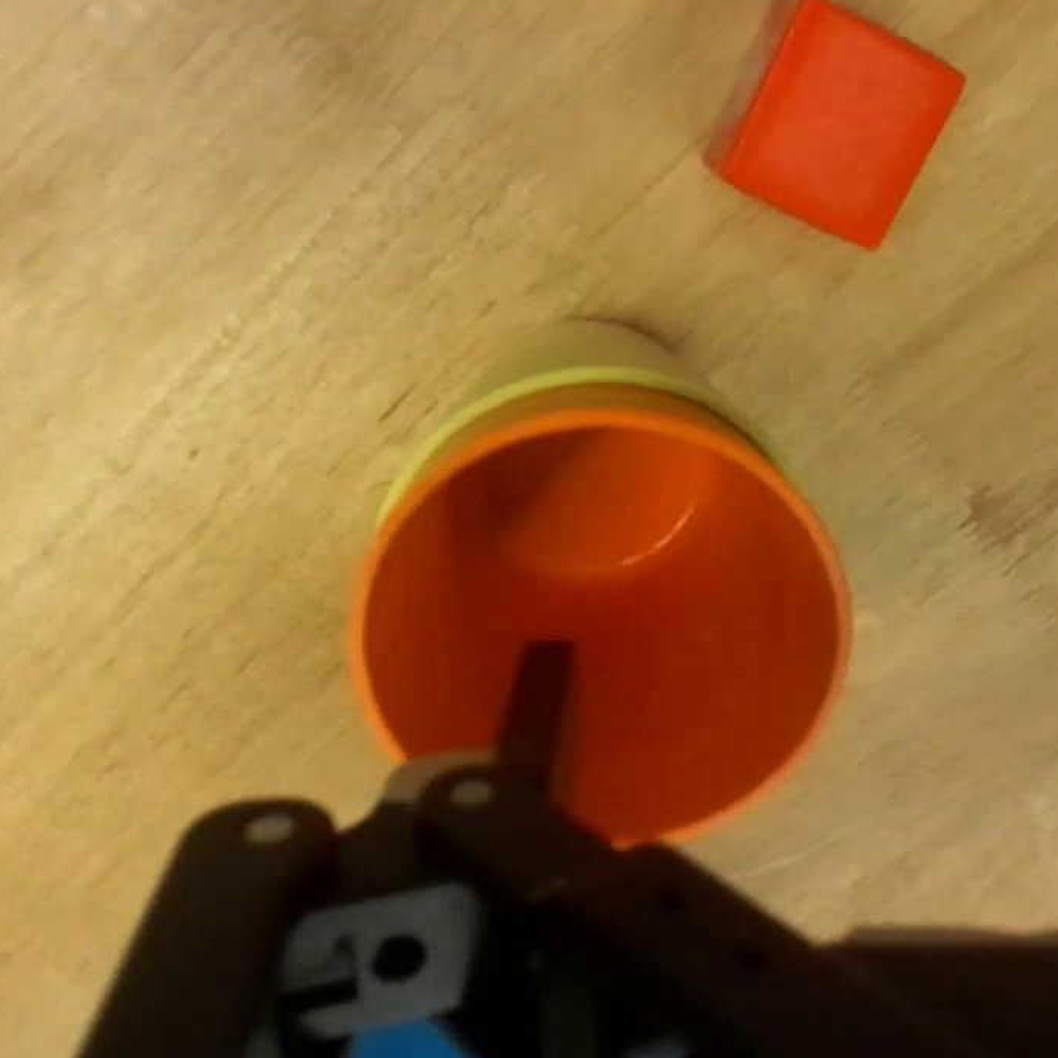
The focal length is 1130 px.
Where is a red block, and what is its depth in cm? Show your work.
Position in the image: (827, 136)
Endpoints: (750, 78), (922, 165)
Apparent size = √((922 − 750)² + (165 − 78)²) = 193 px
True size ≈ 3.8 cm
Distance = focal length × true size / apparent size = 1130 × 3.8 / 193 = 22.2 cm
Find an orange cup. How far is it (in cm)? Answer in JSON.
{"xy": [602, 525], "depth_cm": 25.5}
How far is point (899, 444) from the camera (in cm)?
27.7
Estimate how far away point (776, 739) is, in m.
0.190
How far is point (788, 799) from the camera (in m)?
0.318
